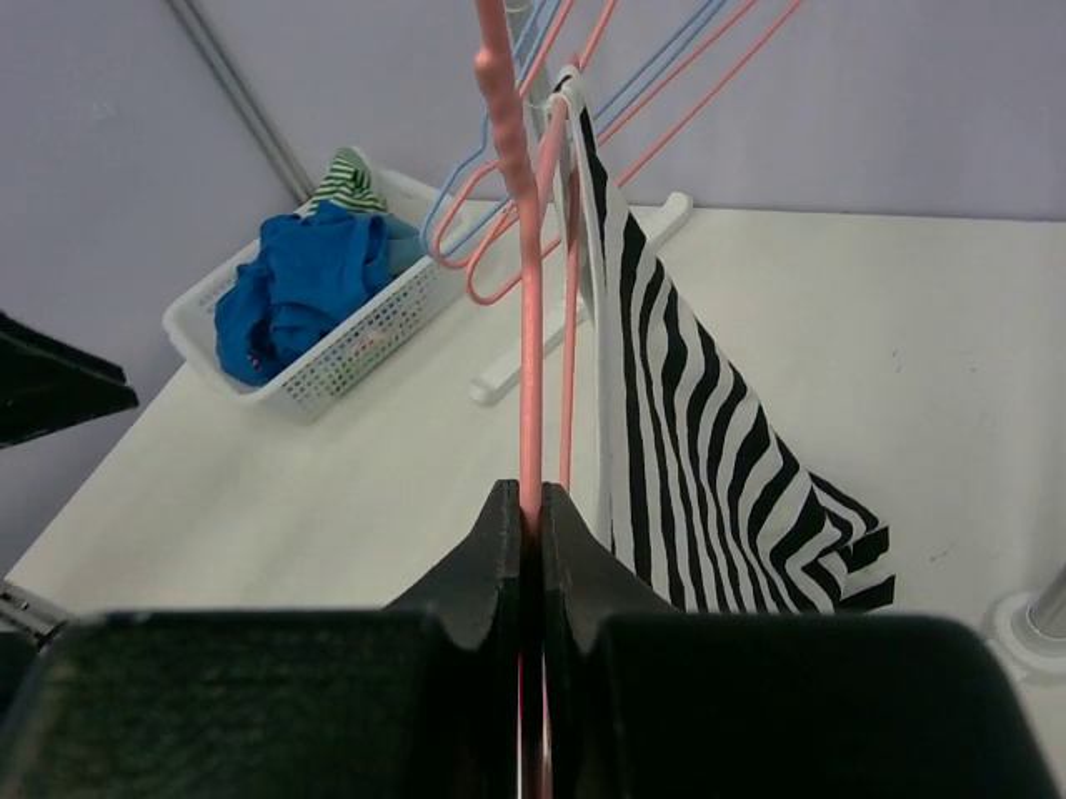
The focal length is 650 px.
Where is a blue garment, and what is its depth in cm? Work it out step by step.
Location: (320, 265)
Endpoints: (216, 344), (373, 214)
Size in pixels = √((373 - 216)² + (344 - 214)²) = 204 px
Real size ≈ 23.1 cm
Distance from the camera = focal length · real size / size in pixels = 650 · 23.1 / 204 = 73.6 cm
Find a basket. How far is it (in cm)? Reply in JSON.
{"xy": [338, 362], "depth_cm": 73.2}
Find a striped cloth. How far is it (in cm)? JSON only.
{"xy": [350, 187], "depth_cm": 82.0}
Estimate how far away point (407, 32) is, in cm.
78.0
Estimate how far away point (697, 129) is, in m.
0.741
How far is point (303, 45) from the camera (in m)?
0.853
